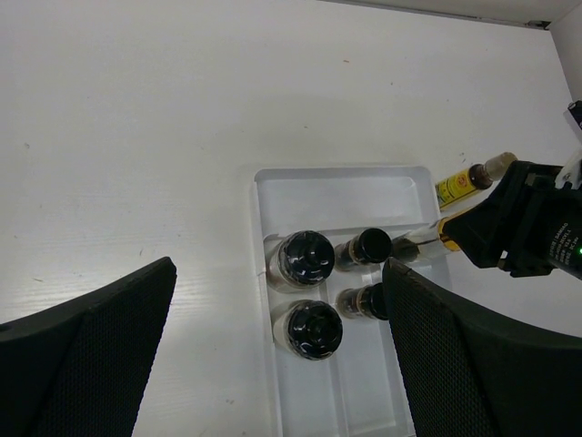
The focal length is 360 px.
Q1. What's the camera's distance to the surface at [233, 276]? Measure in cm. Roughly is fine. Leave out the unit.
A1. 46

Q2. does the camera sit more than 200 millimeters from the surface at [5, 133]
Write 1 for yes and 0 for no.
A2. 1

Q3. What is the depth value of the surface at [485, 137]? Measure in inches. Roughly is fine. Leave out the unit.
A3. 25

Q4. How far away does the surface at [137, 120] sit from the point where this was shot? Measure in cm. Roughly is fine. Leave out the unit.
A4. 48

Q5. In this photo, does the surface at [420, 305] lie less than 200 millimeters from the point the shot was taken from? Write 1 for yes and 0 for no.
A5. 1

